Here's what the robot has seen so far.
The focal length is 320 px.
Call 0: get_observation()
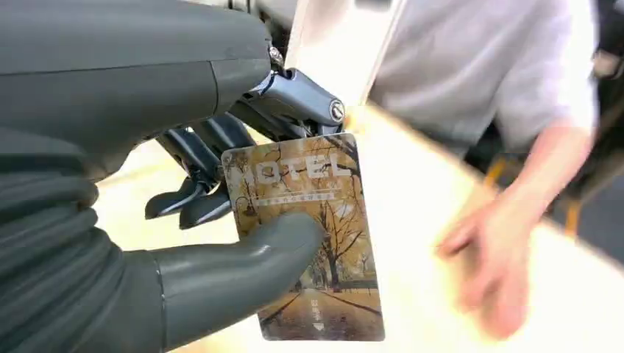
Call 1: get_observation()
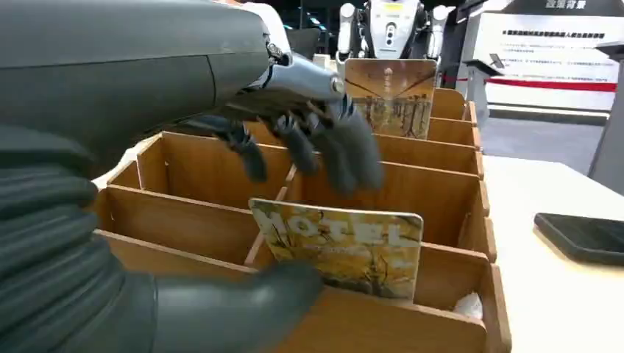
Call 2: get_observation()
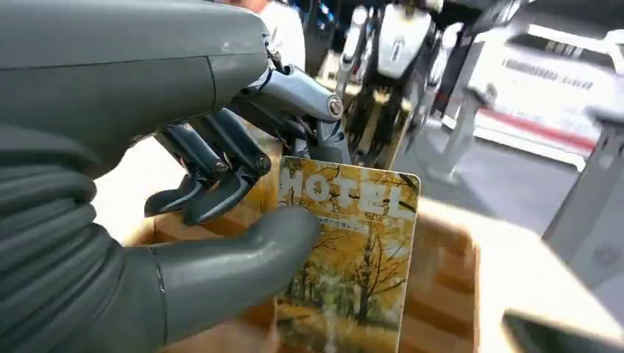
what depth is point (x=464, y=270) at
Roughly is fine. 20 centimeters
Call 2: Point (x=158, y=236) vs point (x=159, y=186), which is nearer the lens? Point (x=158, y=236)
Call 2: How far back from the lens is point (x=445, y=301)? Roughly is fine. 18 centimeters
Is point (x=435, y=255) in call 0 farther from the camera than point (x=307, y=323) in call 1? Yes
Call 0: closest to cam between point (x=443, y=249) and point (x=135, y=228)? Point (x=135, y=228)
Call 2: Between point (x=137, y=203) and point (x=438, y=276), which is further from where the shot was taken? Point (x=137, y=203)
